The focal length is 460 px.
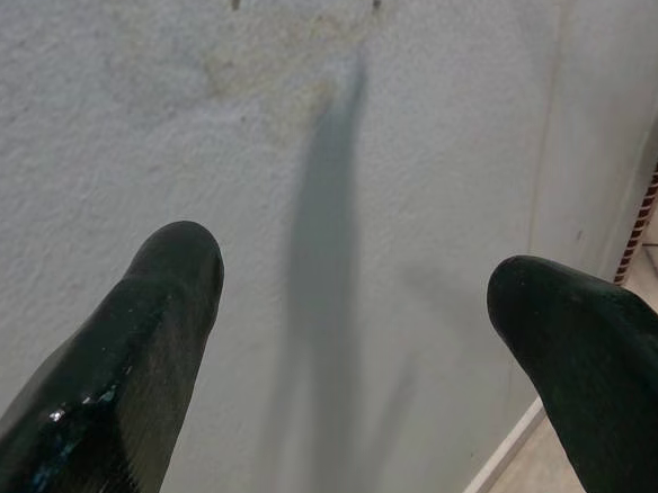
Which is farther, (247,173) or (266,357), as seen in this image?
(266,357)

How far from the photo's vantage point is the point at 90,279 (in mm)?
152

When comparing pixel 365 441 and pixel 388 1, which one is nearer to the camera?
pixel 388 1

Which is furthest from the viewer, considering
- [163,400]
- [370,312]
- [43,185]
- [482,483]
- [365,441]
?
[482,483]

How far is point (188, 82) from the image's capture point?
0.145 m

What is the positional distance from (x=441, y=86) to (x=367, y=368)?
181 millimetres

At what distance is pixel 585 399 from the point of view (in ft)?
0.247

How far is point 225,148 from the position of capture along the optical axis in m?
0.163

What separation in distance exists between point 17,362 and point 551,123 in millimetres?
356

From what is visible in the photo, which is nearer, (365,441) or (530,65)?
(530,65)

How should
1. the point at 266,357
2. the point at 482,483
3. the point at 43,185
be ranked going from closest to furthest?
the point at 43,185
the point at 266,357
the point at 482,483

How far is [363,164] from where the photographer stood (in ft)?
0.711

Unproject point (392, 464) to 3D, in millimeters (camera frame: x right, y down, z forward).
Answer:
(57, 196, 413)

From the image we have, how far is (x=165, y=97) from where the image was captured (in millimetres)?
142

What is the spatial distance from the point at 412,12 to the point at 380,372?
8.80 inches

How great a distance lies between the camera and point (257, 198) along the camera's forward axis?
0.599ft

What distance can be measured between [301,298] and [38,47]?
148 millimetres

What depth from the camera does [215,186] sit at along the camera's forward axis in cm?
16.7

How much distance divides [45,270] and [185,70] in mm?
76

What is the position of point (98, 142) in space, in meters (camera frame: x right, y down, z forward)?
(-0.068, -0.031, 0.135)

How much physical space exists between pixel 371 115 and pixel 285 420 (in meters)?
0.174

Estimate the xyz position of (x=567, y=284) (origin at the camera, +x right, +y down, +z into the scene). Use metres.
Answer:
(0.042, 0.007, 0.080)

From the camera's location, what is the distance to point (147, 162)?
0.482 feet
